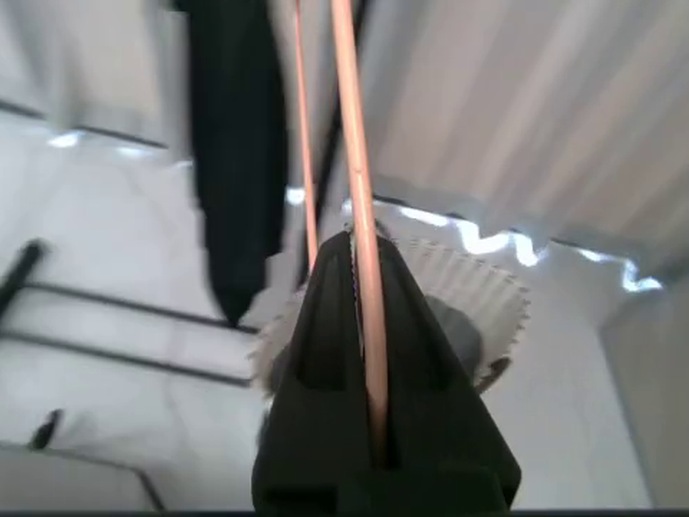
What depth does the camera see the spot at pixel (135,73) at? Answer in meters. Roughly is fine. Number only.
1.30

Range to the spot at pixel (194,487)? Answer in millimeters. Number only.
990

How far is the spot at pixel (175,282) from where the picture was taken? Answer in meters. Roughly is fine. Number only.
1.27

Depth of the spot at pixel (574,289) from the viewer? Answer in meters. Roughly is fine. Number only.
1.53

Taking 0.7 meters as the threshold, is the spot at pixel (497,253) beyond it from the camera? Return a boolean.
True

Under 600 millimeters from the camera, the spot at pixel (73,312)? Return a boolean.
False

